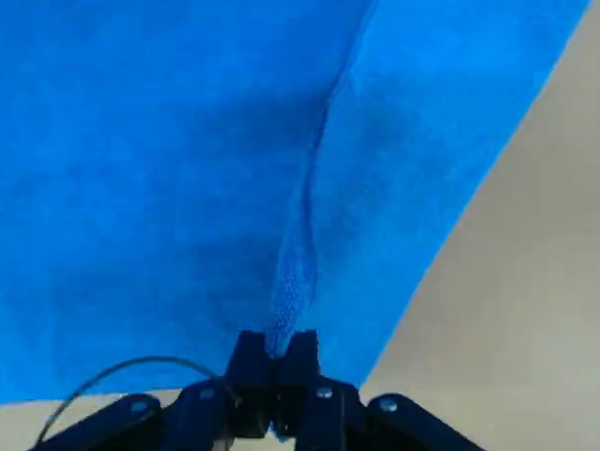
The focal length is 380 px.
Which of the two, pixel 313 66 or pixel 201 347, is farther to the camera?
pixel 201 347

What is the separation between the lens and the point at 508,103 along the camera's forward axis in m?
0.229

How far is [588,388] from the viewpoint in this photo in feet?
1.091

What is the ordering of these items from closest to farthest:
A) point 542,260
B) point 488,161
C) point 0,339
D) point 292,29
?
point 292,29 → point 488,161 → point 542,260 → point 0,339

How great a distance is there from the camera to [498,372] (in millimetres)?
322

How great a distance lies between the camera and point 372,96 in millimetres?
227

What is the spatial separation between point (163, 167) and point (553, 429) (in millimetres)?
420

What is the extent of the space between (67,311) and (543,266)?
36.4cm

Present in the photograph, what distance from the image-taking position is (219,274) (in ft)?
0.910

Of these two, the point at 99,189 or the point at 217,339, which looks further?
the point at 217,339

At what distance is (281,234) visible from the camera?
0.861ft

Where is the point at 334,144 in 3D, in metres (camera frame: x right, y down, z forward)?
(0.021, -0.050, 0.237)

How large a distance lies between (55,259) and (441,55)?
29.3cm

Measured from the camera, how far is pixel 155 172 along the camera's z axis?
0.246 metres

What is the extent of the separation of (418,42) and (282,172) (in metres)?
0.110

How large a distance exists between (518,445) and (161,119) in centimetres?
43.2

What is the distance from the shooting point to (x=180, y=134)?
0.235 metres

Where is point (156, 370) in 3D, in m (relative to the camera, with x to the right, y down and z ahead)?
(-0.122, 0.123, 0.317)

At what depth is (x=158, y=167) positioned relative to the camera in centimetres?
24.5

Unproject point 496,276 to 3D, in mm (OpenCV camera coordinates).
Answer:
(147, 39, 280)

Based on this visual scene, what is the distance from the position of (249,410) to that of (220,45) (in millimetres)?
191

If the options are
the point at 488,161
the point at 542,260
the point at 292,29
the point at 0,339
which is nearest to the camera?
the point at 292,29

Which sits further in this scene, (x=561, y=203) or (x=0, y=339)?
(x=0, y=339)
